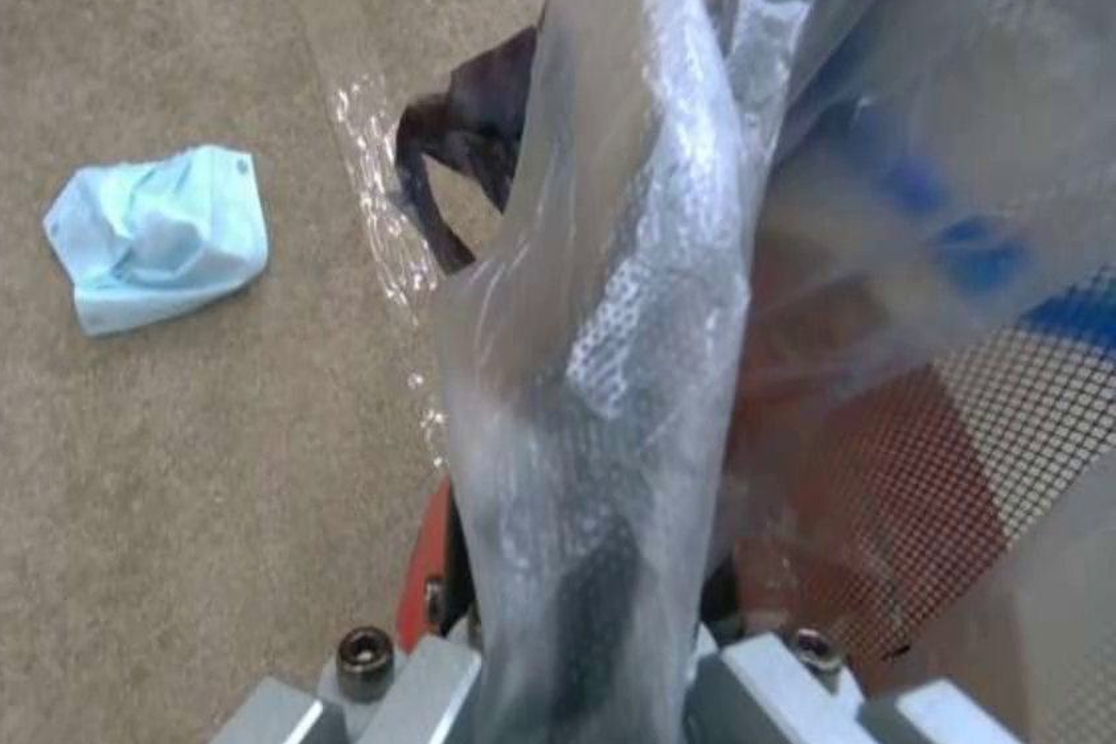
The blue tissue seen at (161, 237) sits 36.1 cm from the camera.
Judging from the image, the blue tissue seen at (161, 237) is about 12.2 cm long.
